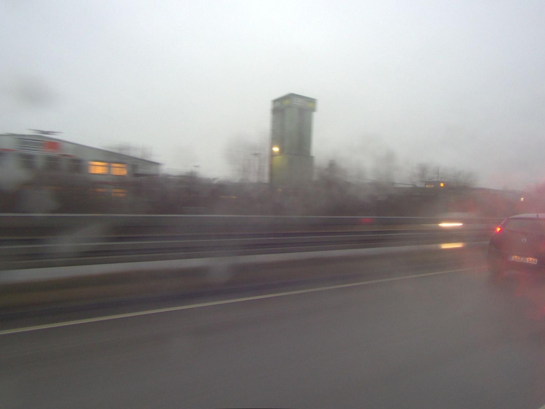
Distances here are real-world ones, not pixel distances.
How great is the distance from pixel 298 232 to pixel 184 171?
2062cm

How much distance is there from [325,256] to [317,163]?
19.6 metres

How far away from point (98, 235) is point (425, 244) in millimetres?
9614

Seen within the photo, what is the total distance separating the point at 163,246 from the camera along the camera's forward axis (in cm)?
561

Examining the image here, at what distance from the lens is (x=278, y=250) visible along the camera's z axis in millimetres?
6702

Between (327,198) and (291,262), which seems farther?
(327,198)

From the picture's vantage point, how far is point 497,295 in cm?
627

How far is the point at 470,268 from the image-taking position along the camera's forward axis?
21.9 feet

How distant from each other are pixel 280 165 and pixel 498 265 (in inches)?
842

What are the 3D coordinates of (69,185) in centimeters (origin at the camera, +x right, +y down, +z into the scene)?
(-1044, -95, 1676)

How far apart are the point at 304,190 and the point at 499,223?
21707 mm

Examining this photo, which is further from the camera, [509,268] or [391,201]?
[391,201]

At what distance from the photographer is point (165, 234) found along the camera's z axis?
6.34 m

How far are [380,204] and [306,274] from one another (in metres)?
27.3

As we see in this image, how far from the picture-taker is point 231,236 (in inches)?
249

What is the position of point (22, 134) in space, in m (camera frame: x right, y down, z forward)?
(-34.50, -9.23, 44.79)

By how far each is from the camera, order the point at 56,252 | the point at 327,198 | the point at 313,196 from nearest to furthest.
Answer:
the point at 56,252 → the point at 313,196 → the point at 327,198

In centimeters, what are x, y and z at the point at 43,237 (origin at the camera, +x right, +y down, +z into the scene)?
(-346, 48, 491)

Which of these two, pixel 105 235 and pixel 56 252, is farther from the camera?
pixel 105 235

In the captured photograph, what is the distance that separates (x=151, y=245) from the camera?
546 cm

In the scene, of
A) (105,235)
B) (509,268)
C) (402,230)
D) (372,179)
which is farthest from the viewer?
(372,179)

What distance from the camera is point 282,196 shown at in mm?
25149

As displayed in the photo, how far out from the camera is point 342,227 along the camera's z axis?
8.92 m
